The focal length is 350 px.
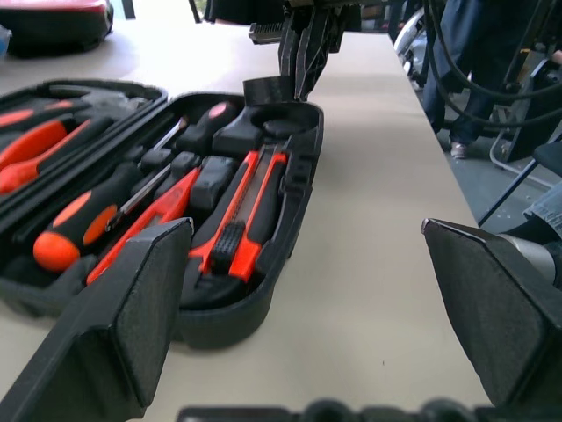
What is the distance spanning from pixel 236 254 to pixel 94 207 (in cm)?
8.5

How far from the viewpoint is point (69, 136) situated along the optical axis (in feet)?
0.77

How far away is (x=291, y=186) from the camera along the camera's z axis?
20.4 centimetres

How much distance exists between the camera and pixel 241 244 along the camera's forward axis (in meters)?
0.17

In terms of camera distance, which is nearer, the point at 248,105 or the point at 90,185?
the point at 90,185

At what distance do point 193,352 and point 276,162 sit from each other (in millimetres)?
135

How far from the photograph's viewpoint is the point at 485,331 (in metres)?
0.07

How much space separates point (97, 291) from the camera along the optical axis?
0.07 metres

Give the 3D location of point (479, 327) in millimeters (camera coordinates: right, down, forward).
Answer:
(43, 25, 75)

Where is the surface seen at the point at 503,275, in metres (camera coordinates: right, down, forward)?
(0.044, 0.012, 0.068)

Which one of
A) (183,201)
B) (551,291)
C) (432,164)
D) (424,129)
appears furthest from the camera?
(424,129)

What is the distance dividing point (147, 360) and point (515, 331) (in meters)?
0.07

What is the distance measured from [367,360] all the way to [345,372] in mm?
11

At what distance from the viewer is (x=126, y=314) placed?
0.204 feet

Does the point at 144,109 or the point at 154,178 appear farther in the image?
the point at 144,109

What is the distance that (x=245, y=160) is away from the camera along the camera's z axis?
0.24 m

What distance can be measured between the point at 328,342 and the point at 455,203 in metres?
0.15

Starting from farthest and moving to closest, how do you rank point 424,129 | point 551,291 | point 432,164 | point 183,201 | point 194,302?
1. point 424,129
2. point 432,164
3. point 183,201
4. point 194,302
5. point 551,291

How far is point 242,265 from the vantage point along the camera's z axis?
158mm

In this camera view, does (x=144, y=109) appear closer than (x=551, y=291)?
No

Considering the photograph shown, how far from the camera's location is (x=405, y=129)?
33.9 centimetres

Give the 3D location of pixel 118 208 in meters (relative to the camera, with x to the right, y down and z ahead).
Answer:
(-0.092, -0.003, 0.198)

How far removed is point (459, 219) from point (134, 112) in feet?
0.85
